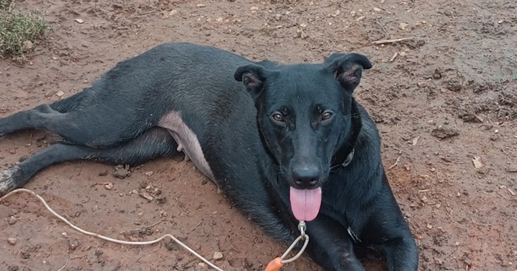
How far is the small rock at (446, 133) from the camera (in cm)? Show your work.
Endpoints: (431, 134), (456, 129)
Physical size ~ 18.6 cm
Size in the image = sqrt((456 - 431)**2 + (134 - 129)**2) = 25 px
Focal length ~ 660 px
Distance = focal length * physical size / size in the image = 660 * 18.6 / 25 = 491.0 cm
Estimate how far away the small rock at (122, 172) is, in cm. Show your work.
Endpoints: (112, 172), (130, 172)
Physical size ~ 12.7 cm
Size in the image = 130 - 112 = 18 px
Distance = focal length * physical size / size in the image = 660 * 12.7 / 18 = 465.7 cm
